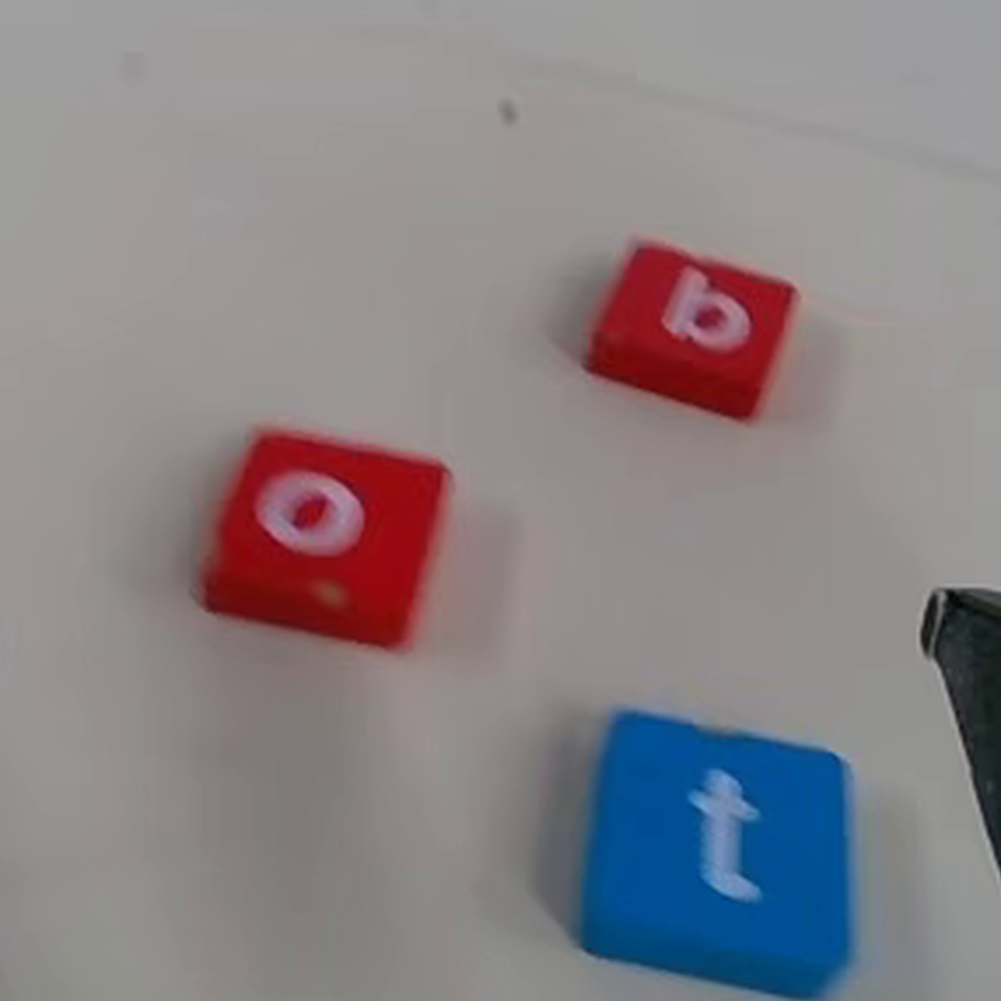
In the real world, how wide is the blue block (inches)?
1.3
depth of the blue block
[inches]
6.8
